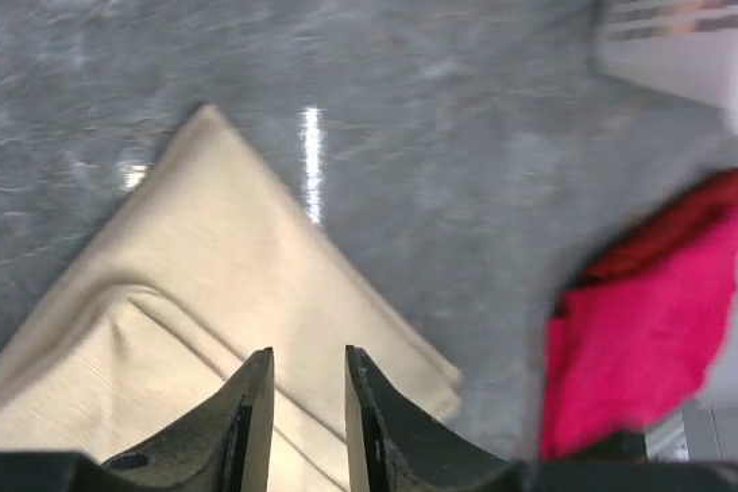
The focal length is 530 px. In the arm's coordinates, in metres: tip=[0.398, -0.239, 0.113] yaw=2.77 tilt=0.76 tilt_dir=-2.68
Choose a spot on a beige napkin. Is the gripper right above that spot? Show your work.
Beige napkin: pixel (212, 270)
Spot straight below the gripper: (184, 271)
Gap right in the picture ≈ 0.013 m
Gap up in the picture ≈ -0.003 m
Picture right, in the arm's axes = (cos(yaw), sin(yaw)) = (cos(2.77), sin(2.77)) = (-0.932, 0.363)
Picture up, in the arm's axes = (-sin(yaw), cos(yaw)) = (-0.363, -0.932)
Move = gap right × picture right + gap up × picture up = 0.013 × (-0.932, 0.363) + (-0.003) × (-0.363, -0.932) = (-0.011, 0.008) m
Target = tip + move = (0.398, -0.239) + (-0.011, 0.008) = (0.387, -0.231) m
Distance to move = √((-0.011)² + 0.008²) = 0.014 m
Lined up (within 0.02 m)? 0.014 < 0.02, so yes
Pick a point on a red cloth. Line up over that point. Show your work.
Red cloth: pixel (637, 334)
Spot straight below the gripper: (184, 271)
Gap right in the picture ≈ 0.379 m
Gap up in the picture ≈ -0.118 m
Picture right, in the arm's axes = (cos(yaw), sin(yaw)) = (cos(2.77), sin(2.77)) = (-0.932, 0.363)
Picture up, in the arm's axes = (-sin(yaw), cos(yaw)) = (-0.363, -0.932)
Move = gap right × picture right + gap up × picture up = 0.379 × (-0.932, 0.363) + (-0.118) × (-0.363, -0.932) = (-0.310, 0.248) m
Target = tip + move = (0.398, -0.239) + (-0.310, 0.248) = (0.088, 0.009) m
Distance to move = √((-0.310)² + 0.248²) = 0.397 m
Lined up before moving (within 0.02 m)? 0.397 ≥ 0.02, so no
